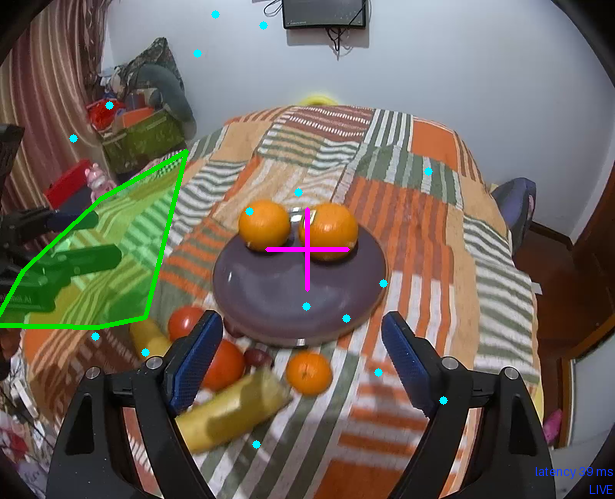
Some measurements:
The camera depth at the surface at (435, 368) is 2.6 inches.
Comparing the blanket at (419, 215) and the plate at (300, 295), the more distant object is the blanket.
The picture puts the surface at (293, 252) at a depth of 11.3 inches.
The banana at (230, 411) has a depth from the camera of 5.6 inches.
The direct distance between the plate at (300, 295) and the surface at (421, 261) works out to 5.8 inches.
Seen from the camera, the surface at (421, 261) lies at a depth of 10.1 inches.
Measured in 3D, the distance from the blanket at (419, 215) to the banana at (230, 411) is 13.7 inches.
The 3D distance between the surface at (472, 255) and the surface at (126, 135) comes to 63.5 inches.
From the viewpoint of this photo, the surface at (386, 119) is 19.1 inches away.
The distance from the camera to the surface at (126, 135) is 38.8 inches.
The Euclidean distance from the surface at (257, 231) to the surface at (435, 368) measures 9.1 inches.
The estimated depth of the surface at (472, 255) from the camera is 10.4 inches.
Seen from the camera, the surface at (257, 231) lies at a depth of 10.5 inches.
